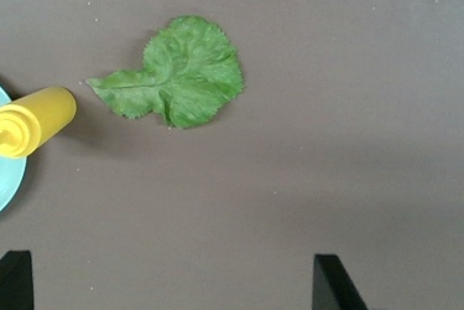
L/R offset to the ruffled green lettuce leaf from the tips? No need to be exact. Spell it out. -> Left by twenty-two millimetres.
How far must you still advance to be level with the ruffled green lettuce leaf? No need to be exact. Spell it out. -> Three hundred eighty millimetres.
